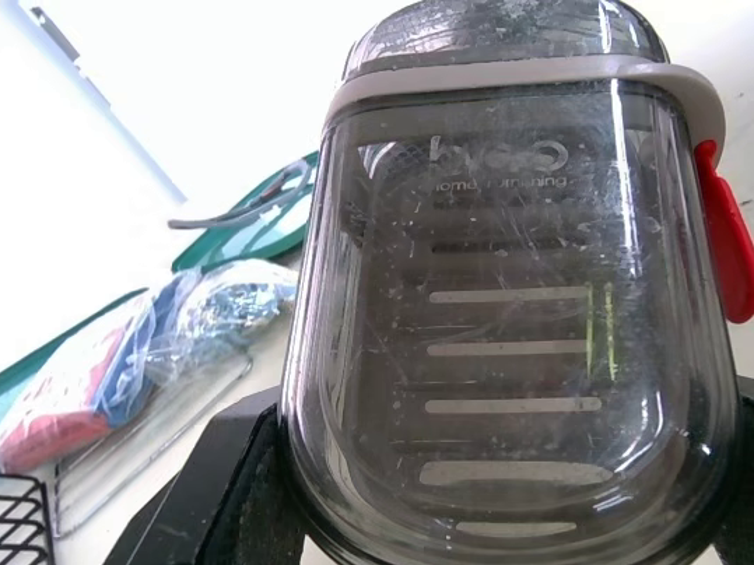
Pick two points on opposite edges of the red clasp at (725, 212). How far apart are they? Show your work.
Real size ~ 3.2 cm
Endpoints: (709, 140), (749, 319)
Apparent size = sqrt((749 - 709)**2 + (319 - 140)**2) = 183 px
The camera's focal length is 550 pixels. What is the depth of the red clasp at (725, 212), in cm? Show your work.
Depth = focal length * real size / apparent size = 550 * 3.2 / 183 = 9.6 cm
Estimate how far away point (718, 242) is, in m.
0.092
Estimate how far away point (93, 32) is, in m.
0.816
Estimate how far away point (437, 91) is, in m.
0.093
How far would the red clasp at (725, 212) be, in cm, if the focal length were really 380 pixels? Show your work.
Depth = focal length * real size / apparent size = 380 * 3.2 / 183 = 6.6 cm
